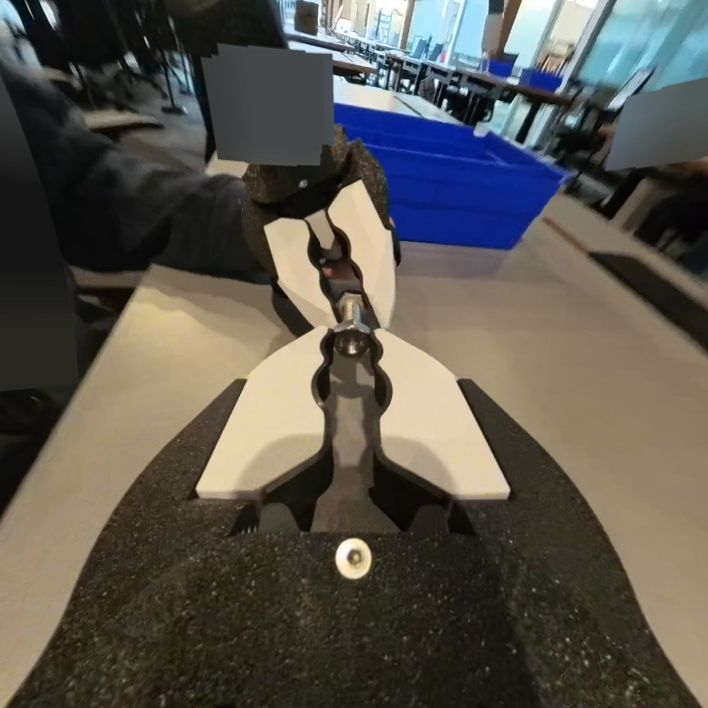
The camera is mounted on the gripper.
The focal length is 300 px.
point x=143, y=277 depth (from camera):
26.8 centimetres
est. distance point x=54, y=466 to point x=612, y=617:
22.2 centimetres
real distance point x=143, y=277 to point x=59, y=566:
22.2 centimetres
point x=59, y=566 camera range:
12.8 centimetres
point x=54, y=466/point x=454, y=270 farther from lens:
point x=454, y=270
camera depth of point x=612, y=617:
4.5 centimetres
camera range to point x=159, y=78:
344.6 centimetres
